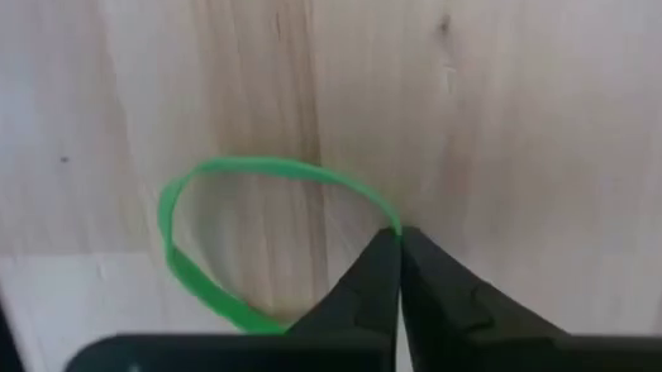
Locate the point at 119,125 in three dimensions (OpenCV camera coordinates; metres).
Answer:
(-0.043, -0.012, 0.086)

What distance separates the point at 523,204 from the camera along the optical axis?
89 millimetres

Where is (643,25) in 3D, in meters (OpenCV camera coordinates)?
(0.061, -0.031, 0.074)

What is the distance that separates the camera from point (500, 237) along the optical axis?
92mm

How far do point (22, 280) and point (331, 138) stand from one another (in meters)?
0.083

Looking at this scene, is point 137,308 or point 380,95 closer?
point 380,95

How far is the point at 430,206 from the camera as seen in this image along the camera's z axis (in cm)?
8.8

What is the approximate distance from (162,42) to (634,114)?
0.097 m

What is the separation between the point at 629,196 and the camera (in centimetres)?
8.7

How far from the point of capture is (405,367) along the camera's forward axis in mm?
106

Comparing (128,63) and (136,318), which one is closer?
(128,63)

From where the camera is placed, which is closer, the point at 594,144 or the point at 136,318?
the point at 594,144

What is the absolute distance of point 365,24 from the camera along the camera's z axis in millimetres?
78

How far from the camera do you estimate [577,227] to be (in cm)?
9.0

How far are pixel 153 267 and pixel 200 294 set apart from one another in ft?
0.041

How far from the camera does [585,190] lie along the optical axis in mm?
87

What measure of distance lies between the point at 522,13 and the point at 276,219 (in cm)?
6.5
